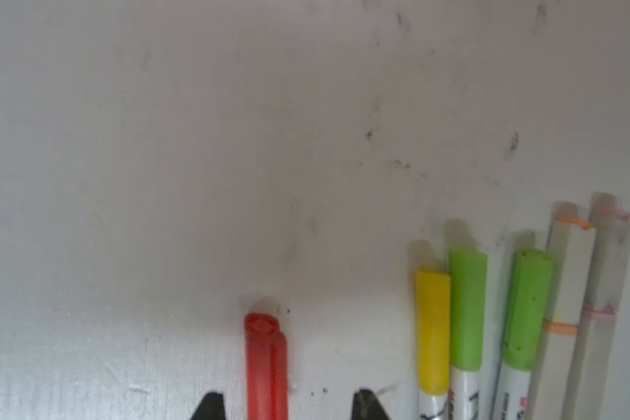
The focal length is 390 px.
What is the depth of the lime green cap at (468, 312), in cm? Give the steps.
Physical size: about 4.2 cm
Endpoints: (468, 248), (468, 370)
Size in the image = 370 - 248 = 122 px
Distance from the camera = focal length * physical size / size in the image = 390 * 4.2 / 122 = 13.4 cm
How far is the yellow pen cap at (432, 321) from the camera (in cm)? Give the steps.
Physical size: about 4.3 cm
Endpoints: (432, 271), (432, 394)
Size in the image = 394 - 271 = 123 px
Distance from the camera = focal length * physical size / size in the image = 390 * 4.3 / 123 = 13.6 cm
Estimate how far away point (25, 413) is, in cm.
11.5
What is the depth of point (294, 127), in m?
0.128
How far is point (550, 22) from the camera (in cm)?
14.9
